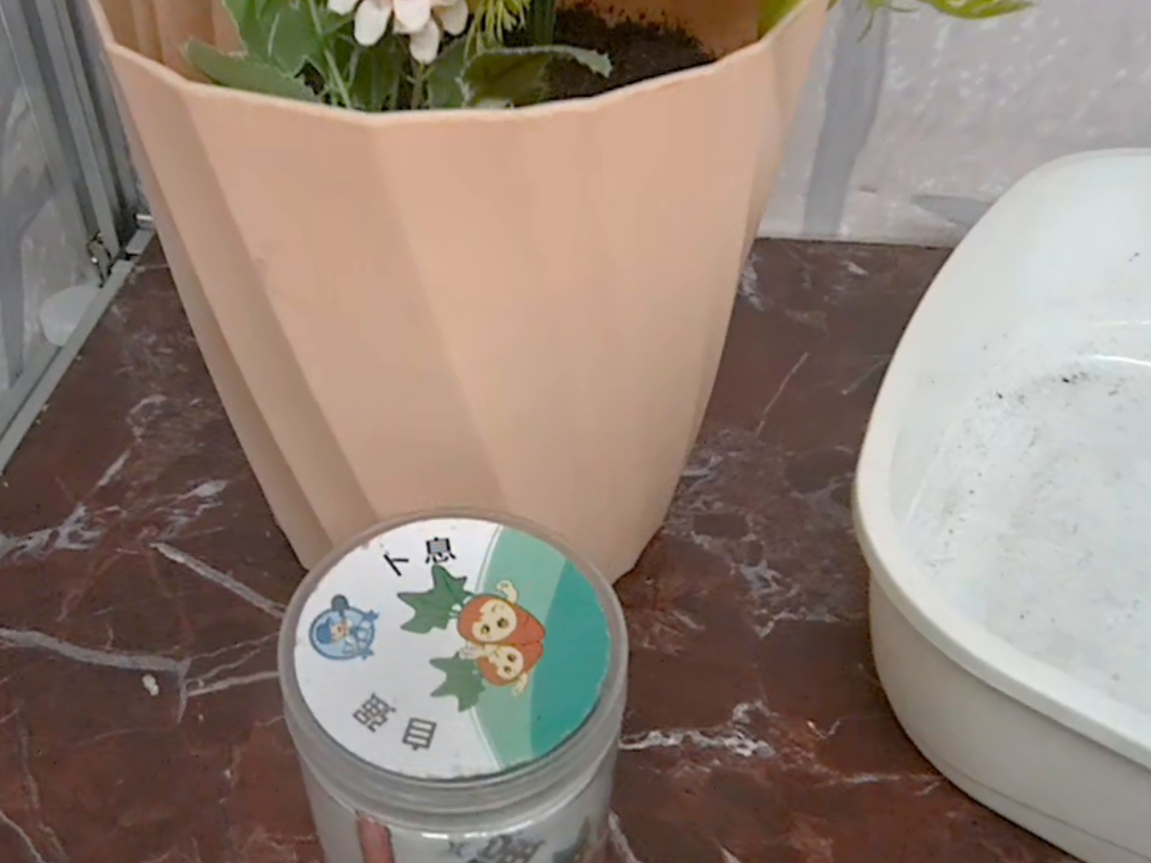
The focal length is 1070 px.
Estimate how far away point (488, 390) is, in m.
0.273
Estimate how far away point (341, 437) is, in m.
0.294
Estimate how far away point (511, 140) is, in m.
0.222
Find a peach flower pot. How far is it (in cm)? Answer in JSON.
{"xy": [460, 286], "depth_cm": 24.8}
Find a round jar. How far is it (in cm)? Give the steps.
Pixel: (449, 657)
Edge pixels: (304, 770), (620, 720)
Apparent size = sqrt((620 - 304)**2 + (770 - 720)**2) = 320 px
Physical size ~ 7.1 cm
Depth = focal length * physical size / apparent size = 1070 * 7.1 / 320 = 23.7 cm
